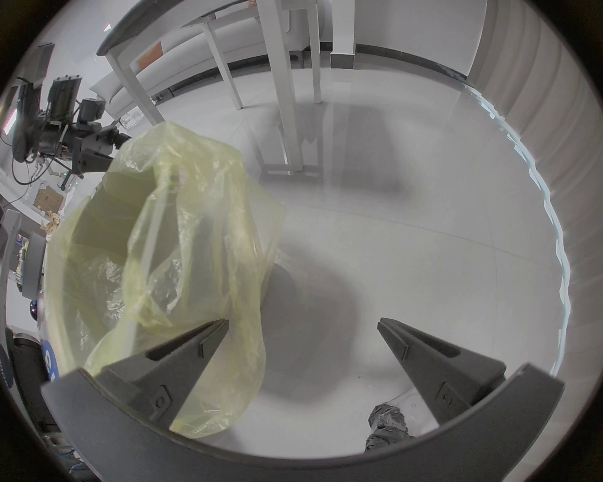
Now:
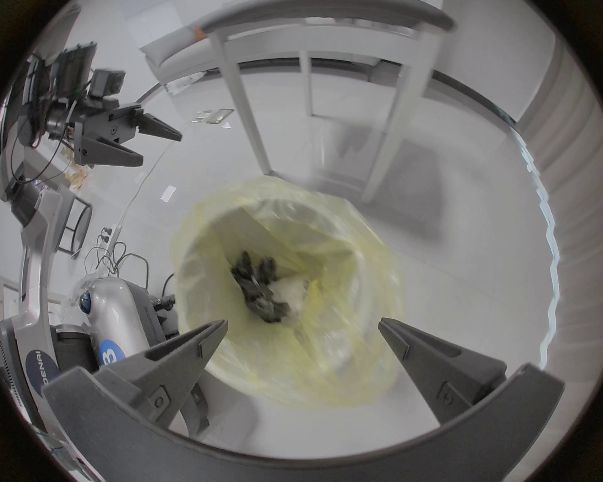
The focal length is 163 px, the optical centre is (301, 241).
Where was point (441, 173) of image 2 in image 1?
[389, 126]
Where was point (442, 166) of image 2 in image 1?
[389, 119]
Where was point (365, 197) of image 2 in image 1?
[294, 164]
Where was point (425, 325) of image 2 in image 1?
[412, 304]
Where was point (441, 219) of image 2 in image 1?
[399, 168]
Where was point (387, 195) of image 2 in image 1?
[324, 158]
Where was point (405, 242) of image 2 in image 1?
[356, 202]
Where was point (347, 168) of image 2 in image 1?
[275, 143]
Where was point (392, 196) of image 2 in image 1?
[330, 157]
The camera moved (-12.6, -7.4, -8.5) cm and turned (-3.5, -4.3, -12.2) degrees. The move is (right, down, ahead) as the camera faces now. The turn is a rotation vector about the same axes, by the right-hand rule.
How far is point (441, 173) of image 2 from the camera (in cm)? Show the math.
Same point in image 1: (389, 126)
Lens distortion: too large to triangulate
Depth by eye ≈ 45.1 cm
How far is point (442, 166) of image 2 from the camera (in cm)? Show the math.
Same point in image 1: (389, 119)
Lens distortion: too large to triangulate
Depth by eye ≈ 46.2 cm
